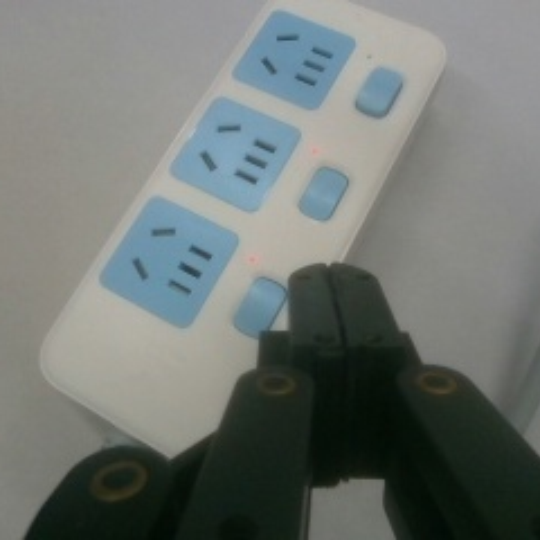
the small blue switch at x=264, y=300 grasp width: 1.1 centimetres
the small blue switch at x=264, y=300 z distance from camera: 14.8 centimetres
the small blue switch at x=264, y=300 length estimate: 1.8 centimetres
